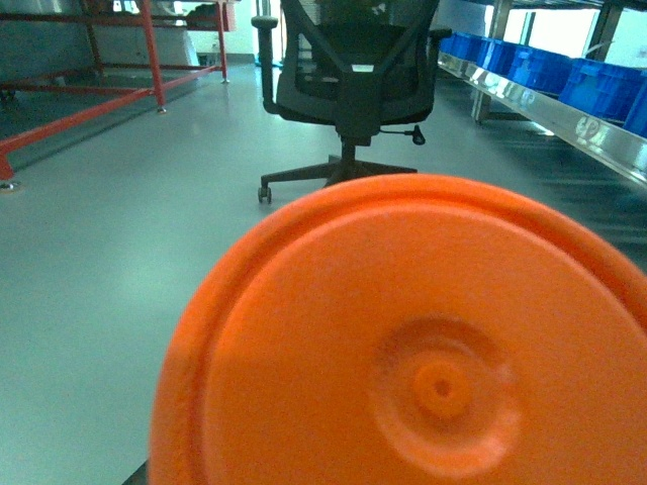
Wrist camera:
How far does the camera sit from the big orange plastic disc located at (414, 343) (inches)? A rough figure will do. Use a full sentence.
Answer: The camera is separated from the big orange plastic disc located at (414, 343) by 3 inches.
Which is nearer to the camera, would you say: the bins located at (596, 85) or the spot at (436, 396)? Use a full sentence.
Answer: Between the bins located at (596, 85) and the spot at (436, 396), the one that comes first in depth is the spot at (436, 396).
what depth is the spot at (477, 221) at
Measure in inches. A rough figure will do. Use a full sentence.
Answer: Measured from the camera, the spot at (477, 221) is 3 inches away.
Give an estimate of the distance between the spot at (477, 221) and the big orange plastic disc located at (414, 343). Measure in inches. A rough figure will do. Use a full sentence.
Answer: The real-world distance between the spot at (477, 221) and the big orange plastic disc located at (414, 343) is approximately 1 inch.
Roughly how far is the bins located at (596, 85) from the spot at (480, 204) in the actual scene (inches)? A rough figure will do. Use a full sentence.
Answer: The real-world distance between the bins located at (596, 85) and the spot at (480, 204) is approximately 64 inches.
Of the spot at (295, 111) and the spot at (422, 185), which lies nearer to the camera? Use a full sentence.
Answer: Of the spot at (295, 111) and the spot at (422, 185), nearest the camera position is the spot at (422, 185).
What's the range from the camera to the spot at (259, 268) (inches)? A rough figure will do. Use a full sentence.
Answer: The distance between the lens and the spot at (259, 268) is 3 inches.
